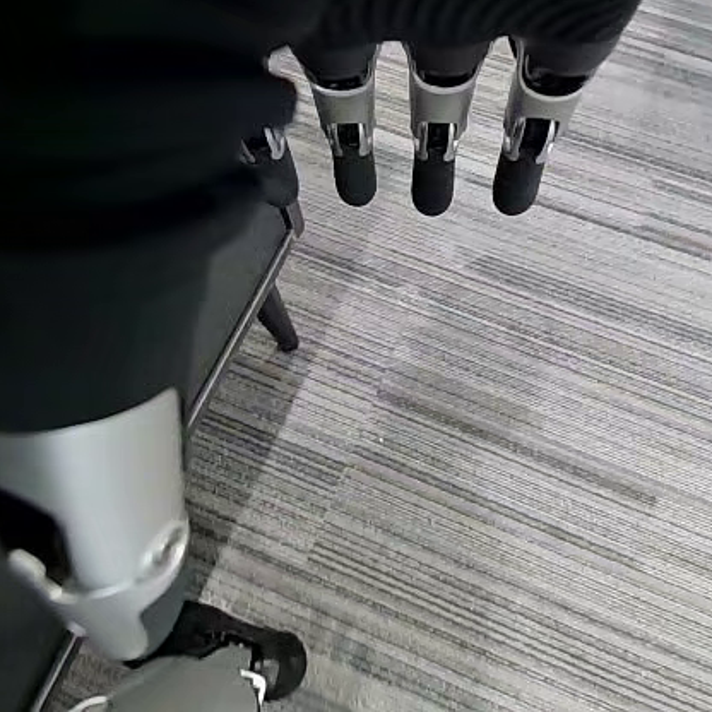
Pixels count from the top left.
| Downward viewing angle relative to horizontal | 70° |
